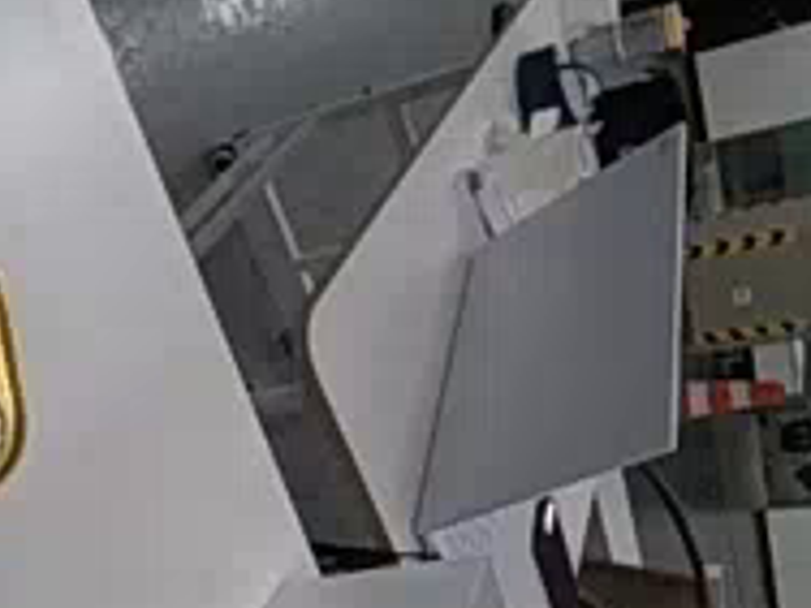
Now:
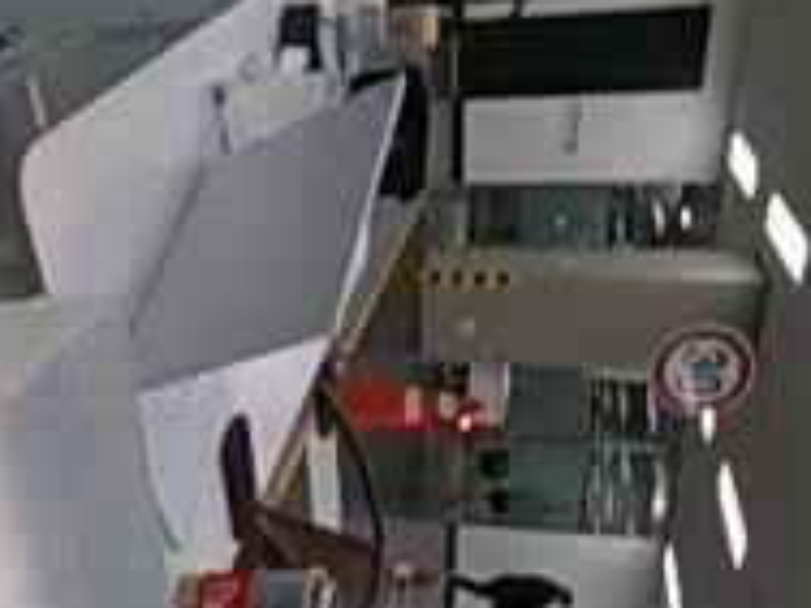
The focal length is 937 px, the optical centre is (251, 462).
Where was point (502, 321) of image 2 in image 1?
[784, 283]
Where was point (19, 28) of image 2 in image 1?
[246, 132]
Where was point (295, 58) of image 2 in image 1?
[545, 118]
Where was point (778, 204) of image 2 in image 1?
out of view
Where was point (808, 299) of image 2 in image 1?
out of view
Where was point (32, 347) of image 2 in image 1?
out of view
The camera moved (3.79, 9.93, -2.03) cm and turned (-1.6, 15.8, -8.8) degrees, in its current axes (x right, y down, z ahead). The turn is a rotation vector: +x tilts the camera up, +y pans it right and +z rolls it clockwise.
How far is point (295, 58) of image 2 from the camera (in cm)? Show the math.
Match in image 1: (545, 118)
Lens distortion: small
Without the rotation = (545, 118) rotated by (1.6, -15.8, 8.8) degrees = (328, 135)
Disparity in y = 135 − 58 = 77 px
Pixels from centre = 135 − 462 = -327 px
Depth = (focal length × move down − pixels from centre × move ahead) ÷ disparity = (937 × 9.93 − (-327) × (-2.03)) ÷ 77 = (9304.41 − 663.81) ÷ 77 = 8640.6 ÷ 77 = 112.2 cm
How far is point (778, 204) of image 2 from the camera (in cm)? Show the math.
Match in image 1: out of view, so can't triangulate
Depth ≈ 697.6 cm
